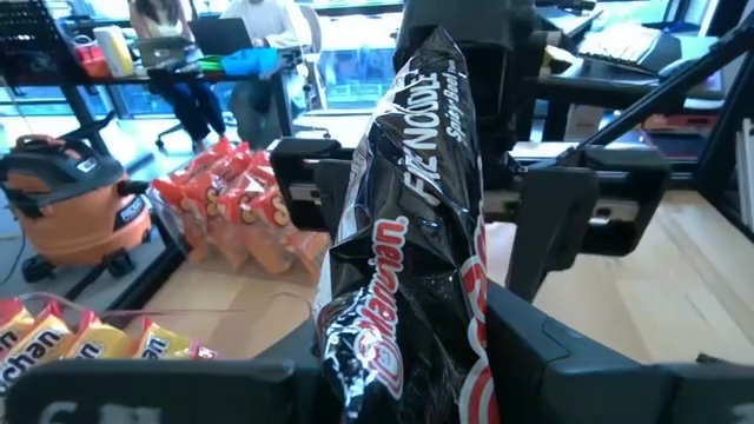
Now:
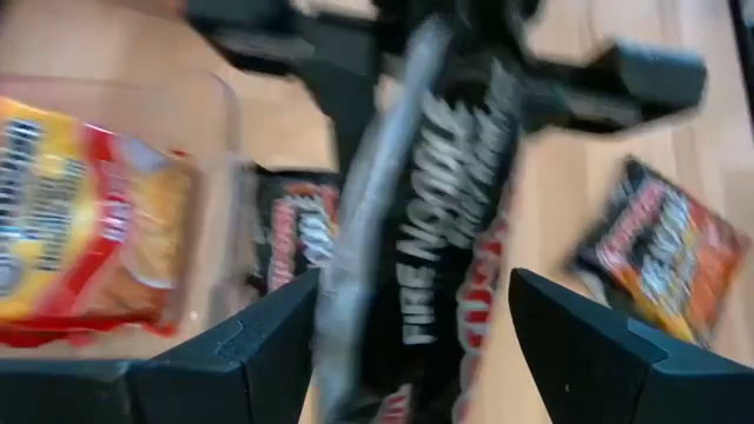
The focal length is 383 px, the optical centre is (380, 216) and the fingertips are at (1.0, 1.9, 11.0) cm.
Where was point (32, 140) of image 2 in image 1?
[160, 352]
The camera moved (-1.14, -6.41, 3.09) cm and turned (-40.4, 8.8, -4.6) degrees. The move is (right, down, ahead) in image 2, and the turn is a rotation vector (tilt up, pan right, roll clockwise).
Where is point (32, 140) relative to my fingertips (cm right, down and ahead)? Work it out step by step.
In image 1: (160, 352)
Lens distortion: small
Without the rotation = (160, 352) rotated by (40.4, -8.8, 4.6) degrees = (65, 45)
Disparity in y = 45 − 140 = -95 px
Pixels from centre = 45 − 216 = -171 px
Depth = (focal length × move down − pixels from centre × move ahead) / disparity = (383 × (-6.41) − (-171) × 3.09) / (-95) = (-2455.03 − (-528.39)) / (-95) = -1926.64 / (-95) = 20.3 cm
Right of the camera ≈ -18.7 cm
Down from the camera ≈ -4.1 cm
Offset = (right, down, depth) − fingertips = (-18.7, -4.1, 20.3) − (1.0, 1.9, 11.0) = (-19.7, -6.0, 9.3) cm
Between the fingers? no
